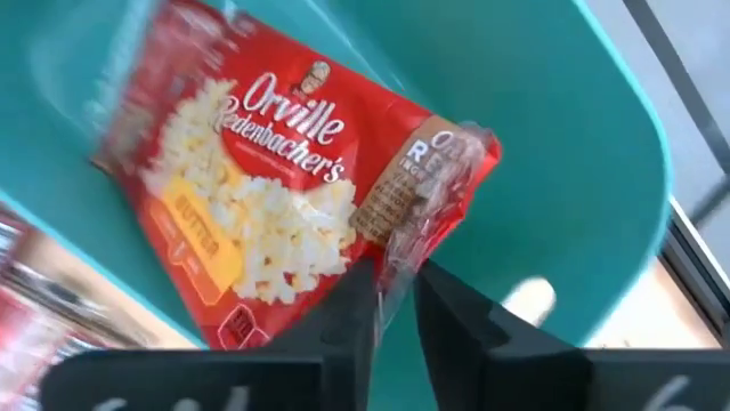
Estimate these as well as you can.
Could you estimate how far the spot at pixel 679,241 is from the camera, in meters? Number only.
0.273
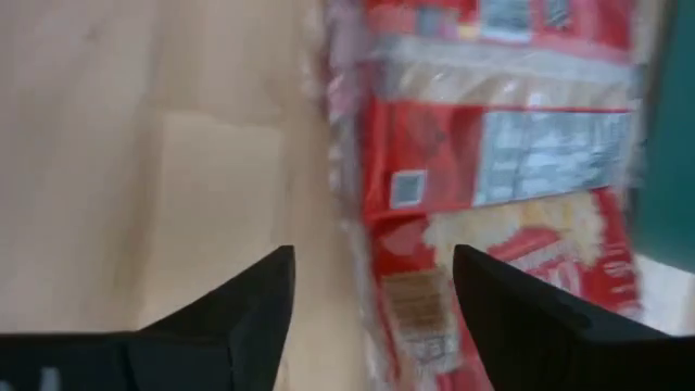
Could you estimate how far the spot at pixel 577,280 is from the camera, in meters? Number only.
0.170
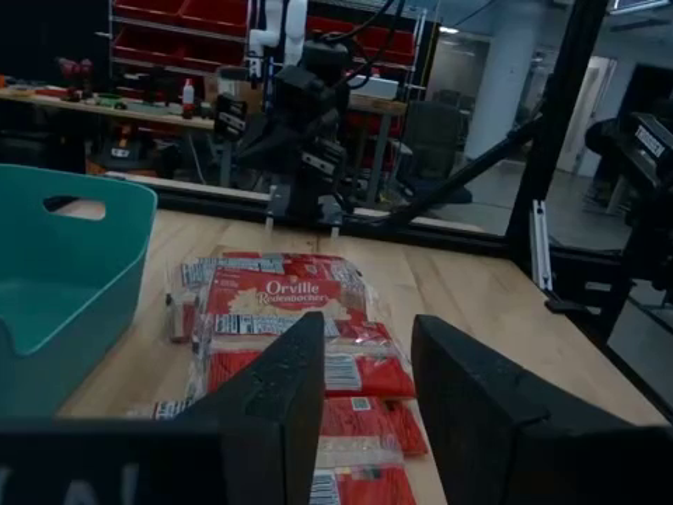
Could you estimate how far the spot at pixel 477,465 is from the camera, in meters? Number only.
0.069
